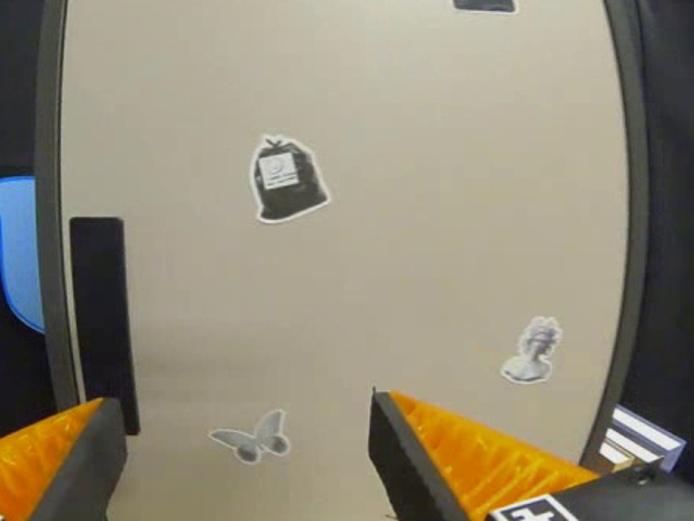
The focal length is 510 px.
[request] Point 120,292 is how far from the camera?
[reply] around 21.9 cm
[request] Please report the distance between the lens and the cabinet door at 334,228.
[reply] around 24.3 cm
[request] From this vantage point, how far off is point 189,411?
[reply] around 24.4 cm
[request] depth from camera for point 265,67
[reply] around 22.0 cm
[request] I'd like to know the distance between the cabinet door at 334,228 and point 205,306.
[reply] around 7.6 cm
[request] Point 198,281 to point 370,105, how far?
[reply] around 12.9 cm
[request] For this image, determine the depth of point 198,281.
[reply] around 23.2 cm
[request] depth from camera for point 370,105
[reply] around 23.6 cm
